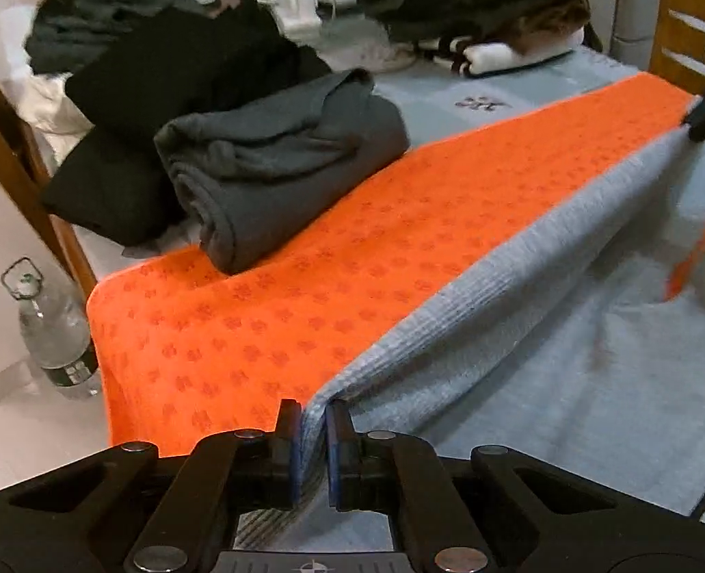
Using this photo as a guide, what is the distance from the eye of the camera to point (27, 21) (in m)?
0.559

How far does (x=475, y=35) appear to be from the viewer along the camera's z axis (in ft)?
1.880

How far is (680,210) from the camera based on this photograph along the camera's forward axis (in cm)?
38.8

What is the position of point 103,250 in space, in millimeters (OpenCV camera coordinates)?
(-201, -30, 383)

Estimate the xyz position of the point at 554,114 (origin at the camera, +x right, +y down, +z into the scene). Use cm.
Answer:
(23.2, -19.4, 53.1)

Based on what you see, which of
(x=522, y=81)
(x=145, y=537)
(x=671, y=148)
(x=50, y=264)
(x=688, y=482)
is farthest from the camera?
(x=50, y=264)

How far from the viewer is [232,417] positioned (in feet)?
0.897

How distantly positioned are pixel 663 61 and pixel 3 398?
200.2cm

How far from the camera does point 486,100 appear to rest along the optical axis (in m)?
0.560

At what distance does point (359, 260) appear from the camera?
36.0cm

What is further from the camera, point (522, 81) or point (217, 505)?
point (522, 81)

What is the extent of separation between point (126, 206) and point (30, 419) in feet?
3.592

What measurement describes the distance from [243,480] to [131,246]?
0.332 meters

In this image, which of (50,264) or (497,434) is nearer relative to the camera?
(497,434)

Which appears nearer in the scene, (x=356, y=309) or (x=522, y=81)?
(x=356, y=309)

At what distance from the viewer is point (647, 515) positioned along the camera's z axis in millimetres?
65

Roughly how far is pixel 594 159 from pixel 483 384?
1.032ft

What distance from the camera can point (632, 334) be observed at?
0.279 meters

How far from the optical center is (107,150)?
38.6 cm

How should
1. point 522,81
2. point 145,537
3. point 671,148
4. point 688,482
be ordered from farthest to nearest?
point 522,81 → point 671,148 → point 688,482 → point 145,537

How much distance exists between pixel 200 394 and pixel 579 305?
241 millimetres

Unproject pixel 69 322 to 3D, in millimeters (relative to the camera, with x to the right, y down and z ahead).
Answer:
(-662, 85, 1077)

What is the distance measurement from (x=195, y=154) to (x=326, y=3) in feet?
1.927
